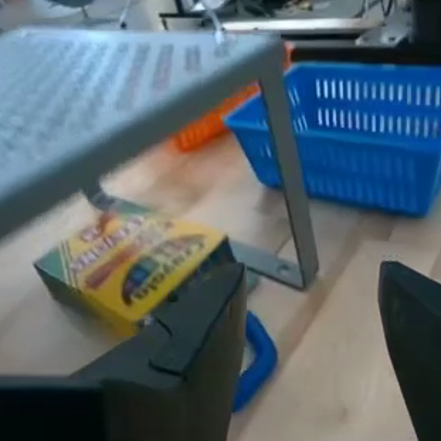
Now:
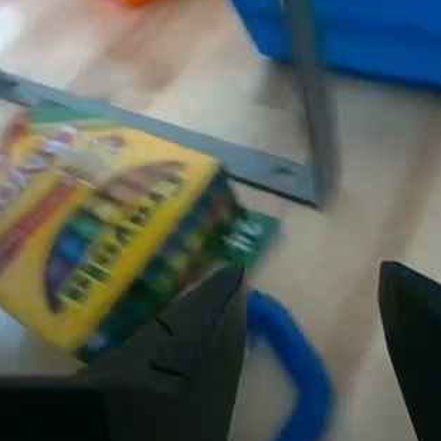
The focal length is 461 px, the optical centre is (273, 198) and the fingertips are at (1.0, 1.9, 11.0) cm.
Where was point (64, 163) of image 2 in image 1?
[135, 234]
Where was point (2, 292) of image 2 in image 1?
[97, 296]
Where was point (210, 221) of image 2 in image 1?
[217, 270]
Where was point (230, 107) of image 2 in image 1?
[239, 214]
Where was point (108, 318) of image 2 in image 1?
[155, 310]
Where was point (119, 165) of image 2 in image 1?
[168, 236]
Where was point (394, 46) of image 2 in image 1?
[338, 180]
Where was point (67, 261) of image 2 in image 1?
[136, 281]
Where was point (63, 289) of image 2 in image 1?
[133, 294]
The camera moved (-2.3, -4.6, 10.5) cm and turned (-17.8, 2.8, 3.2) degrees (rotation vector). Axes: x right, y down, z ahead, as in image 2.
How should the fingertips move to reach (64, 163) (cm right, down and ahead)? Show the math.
In image 1: (135, 234)
Lens distortion: small
With the camera's turn undone = (135, 234) rotated by (17.8, -2.8, -3.2) degrees = (105, 97)
Shift in y = 97 - 163 = -66 px
Pixels from centre = 97 - 198 = -101 px
Depth = (focal length * move down - pixels from centre * move ahead) / shift = (461 * (-4.6) - (-101) * 10.5) / (-66) = (-2120.6 - (-1060.5)) / (-66) = -1060.1 / (-66) = 16.1 cm
Right of the camera = (x - centre x) * depth / focal length = (64 - 273) * 16.1 / 461 = -7.3 cm
Down from the camera = (y - centre y) * depth / focal length = (163 - 198) * 16.1 / 461 = -1.2 cm
Offset = (right, down, depth) - fingertips = (-7.3, -1.2, 16.1) - (1.0, 1.9, 11.0) = (-8.3, -3.1, 5.1) cm
Between the fingers? no
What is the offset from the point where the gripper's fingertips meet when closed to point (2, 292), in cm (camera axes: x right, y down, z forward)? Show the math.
In image 1: (97, 296)
Lens distortion: small
With the camera's turn undone = (97, 296) rotated by (17.8, -2.8, -3.2) degrees = (76, 162)
Shift in y = 162 - 292 = -130 px
Pixels from centre = 162 - 198 = -36 px
Depth = (focal length * move down - pixels from centre * move ahead) / shift = (461 * (-4.6) - (-36) * 10.5) / (-130) = (-2120.6 - (-378)) / (-130) = -1742.6 / (-130) = 13.4 cm
Right of the camera = (x - centre x) * depth / focal length = (2 - 273) * 13.4 / 461 = -7.9 cm
Down from the camera = (y - centre y) * depth / focal length = (292 - 198) * 13.4 / 461 = 2.7 cm
Offset = (right, down, depth) - fingertips = (-7.9, 2.7, 13.4) - (1.0, 1.9, 11.0) = (-8.9, 0.8, 2.4) cm
Between the fingers? no
